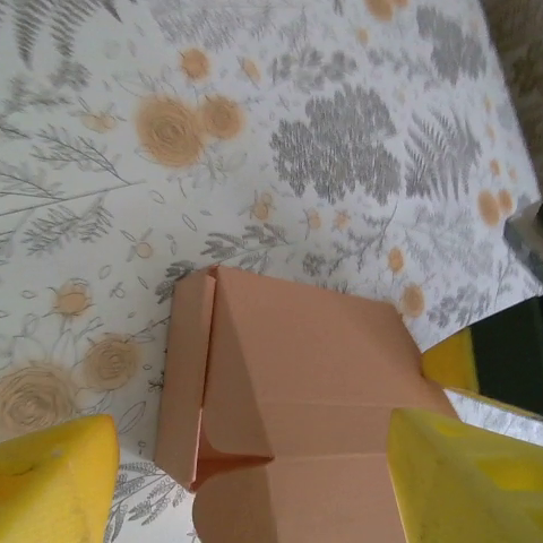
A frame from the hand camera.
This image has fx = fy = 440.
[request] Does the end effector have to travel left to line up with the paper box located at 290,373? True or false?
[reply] False
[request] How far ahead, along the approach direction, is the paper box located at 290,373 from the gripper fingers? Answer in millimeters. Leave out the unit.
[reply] 91
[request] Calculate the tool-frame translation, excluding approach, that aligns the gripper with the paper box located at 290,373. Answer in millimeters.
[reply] right 18; down 57
